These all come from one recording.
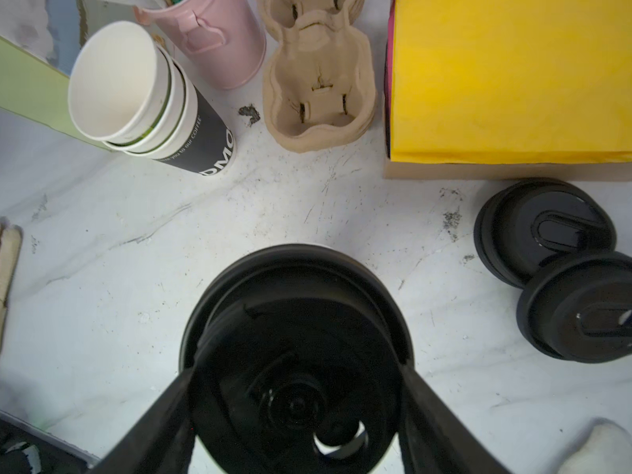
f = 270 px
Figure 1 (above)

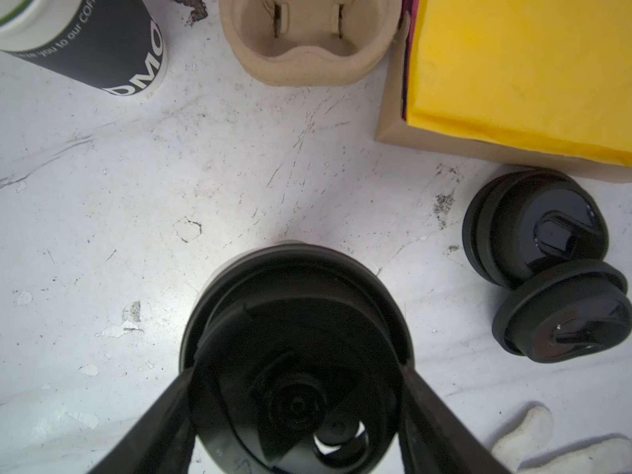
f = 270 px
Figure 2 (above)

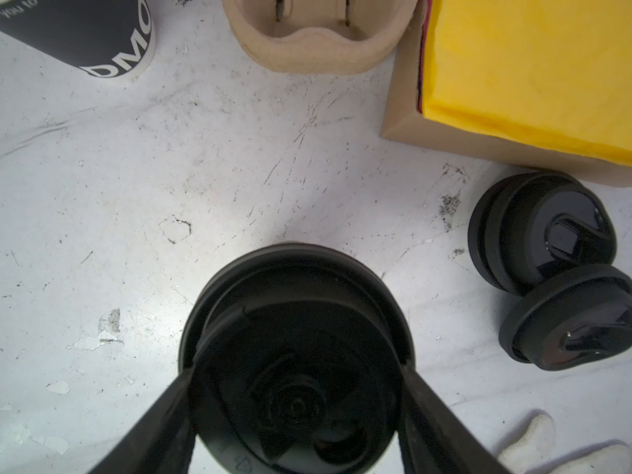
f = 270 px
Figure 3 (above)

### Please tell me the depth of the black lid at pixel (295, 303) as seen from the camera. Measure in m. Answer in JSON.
{"value_m": 0.077}

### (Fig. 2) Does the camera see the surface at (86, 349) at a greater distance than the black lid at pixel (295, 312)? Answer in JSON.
{"value": true}

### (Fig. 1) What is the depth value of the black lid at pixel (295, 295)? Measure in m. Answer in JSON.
{"value_m": 0.079}

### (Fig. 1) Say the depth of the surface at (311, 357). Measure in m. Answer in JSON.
{"value_m": 0.081}

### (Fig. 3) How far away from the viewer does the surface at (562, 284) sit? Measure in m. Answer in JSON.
{"value_m": 0.187}

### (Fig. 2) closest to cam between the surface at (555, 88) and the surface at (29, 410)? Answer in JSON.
{"value": "surface at (555, 88)"}

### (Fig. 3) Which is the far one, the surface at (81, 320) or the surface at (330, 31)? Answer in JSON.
{"value": "surface at (81, 320)"}

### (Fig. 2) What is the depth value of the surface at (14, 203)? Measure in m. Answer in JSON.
{"value_m": 0.210}

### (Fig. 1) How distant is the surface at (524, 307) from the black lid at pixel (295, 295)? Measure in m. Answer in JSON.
{"value_m": 0.225}

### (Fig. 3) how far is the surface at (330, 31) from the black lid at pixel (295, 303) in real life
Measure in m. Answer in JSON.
{"value_m": 0.139}

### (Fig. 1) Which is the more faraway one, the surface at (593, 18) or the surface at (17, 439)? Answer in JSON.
{"value": "surface at (17, 439)"}

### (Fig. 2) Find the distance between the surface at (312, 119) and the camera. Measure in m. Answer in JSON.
{"value_m": 0.216}

